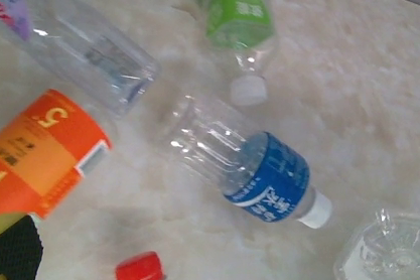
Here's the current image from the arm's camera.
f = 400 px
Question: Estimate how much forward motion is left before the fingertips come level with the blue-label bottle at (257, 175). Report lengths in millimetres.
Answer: Something like 169 mm.

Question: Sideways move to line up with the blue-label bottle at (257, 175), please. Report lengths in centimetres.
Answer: Maybe 1.8 cm to the right.

